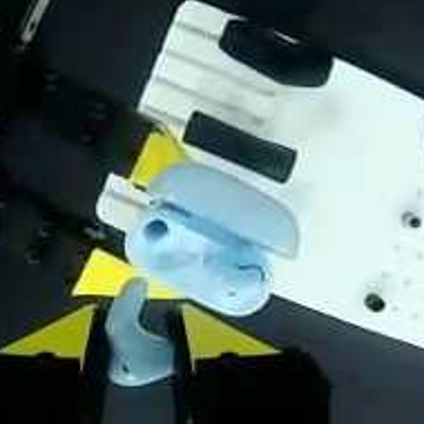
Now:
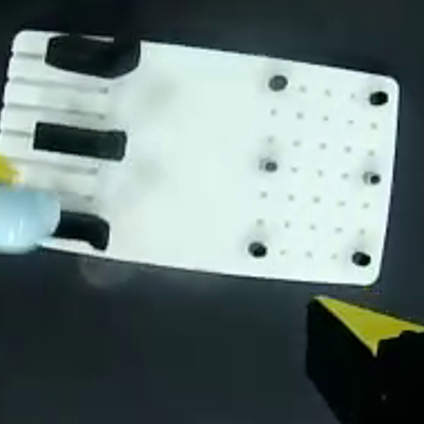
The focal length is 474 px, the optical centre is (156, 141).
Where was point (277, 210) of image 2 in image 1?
[403, 266]
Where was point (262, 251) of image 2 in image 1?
[379, 304]
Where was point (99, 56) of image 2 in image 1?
[278, 57]
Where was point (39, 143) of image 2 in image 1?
[189, 135]
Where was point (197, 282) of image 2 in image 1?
[305, 318]
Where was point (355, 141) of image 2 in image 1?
out of view
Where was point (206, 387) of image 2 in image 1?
hidden
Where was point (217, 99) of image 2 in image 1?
[381, 137]
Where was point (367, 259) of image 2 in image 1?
out of view
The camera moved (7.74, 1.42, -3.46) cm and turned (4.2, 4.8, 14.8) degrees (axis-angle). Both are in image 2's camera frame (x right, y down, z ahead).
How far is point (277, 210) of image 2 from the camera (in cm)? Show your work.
Match in image 1: (403, 266)
Lens distortion: too large to triangulate
Depth by eye ≈ 32.4 cm
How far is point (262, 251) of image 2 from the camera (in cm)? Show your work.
Match in image 1: (379, 304)
Lens distortion: too large to triangulate
Depth by eye ≈ 31.4 cm
